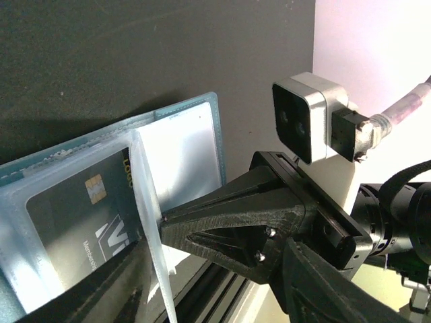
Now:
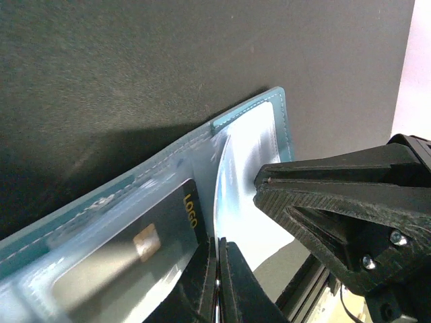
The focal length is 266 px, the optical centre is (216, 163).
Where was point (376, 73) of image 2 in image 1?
[289, 68]
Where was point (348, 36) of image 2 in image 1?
[262, 29]
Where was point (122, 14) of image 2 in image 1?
out of view
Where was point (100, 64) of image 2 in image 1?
out of view
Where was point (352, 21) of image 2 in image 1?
[264, 18]
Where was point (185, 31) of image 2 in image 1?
out of view
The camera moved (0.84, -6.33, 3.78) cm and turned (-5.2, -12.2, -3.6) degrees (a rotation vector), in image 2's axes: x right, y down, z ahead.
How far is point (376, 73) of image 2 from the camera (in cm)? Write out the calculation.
Same point in image 1: (289, 68)
Lens distortion: small
Without the rotation = (289, 68) rotated by (5.2, 12.2, 3.6) degrees = (367, 37)
Shift in y = 37 - 73 = -36 px
Pixels from centre = 37 - 163 = -126 px
Depth = (focal length · move down - pixels from centre · move ahead) / shift = (266 · (-6.33) - (-126) · 3.78) / (-36) = (-1683.78 - (-476.28)) / (-36) = -1207.5 / (-36) = 33.5 cm
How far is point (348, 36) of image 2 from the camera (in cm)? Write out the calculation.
Same point in image 1: (262, 29)
Lens distortion: small
Without the rotation = (262, 29) rotated by (5.2, 12.2, 3.6) degrees = (338, -8)
Shift in y = -8 - 36 = -44 px
Pixels from centre = -8 - 163 = -171 px
Depth = (focal length · move down - pixels from centre · move ahead) / shift = (266 · (-6.33) - (-171) · 3.78) / (-44) = (-1683.78 - (-646.38)) / (-44) = -1037.4 / (-44) = 23.6 cm
